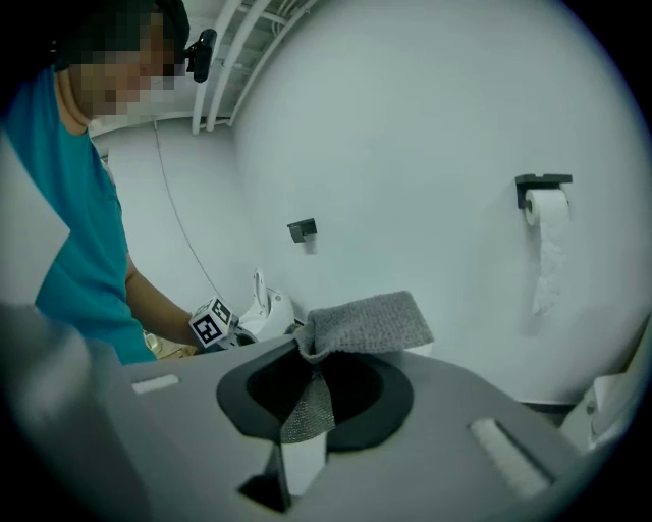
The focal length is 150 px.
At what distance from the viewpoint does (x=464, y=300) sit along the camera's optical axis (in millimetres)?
471

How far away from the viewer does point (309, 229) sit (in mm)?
958

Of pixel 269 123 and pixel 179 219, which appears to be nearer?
pixel 269 123

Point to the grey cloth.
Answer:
(372,321)

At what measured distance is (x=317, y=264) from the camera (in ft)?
3.482

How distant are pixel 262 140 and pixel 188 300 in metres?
1.721

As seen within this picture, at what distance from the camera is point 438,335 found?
58.3 centimetres

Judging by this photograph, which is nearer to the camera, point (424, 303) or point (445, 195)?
point (445, 195)

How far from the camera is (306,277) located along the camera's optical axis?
1210 mm

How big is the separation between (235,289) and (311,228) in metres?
1.279

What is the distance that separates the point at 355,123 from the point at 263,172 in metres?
0.937

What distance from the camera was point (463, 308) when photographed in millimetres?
479

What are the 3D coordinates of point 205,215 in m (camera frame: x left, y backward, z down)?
(1.270, -1.415, -0.452)

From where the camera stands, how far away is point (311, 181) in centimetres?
86.1

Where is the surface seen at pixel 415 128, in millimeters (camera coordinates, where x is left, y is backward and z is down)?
(-337, -413, -466)

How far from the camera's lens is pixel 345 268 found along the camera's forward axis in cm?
88.6

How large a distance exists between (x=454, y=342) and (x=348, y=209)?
32.25 inches

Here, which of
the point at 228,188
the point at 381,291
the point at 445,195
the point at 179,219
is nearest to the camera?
the point at 445,195
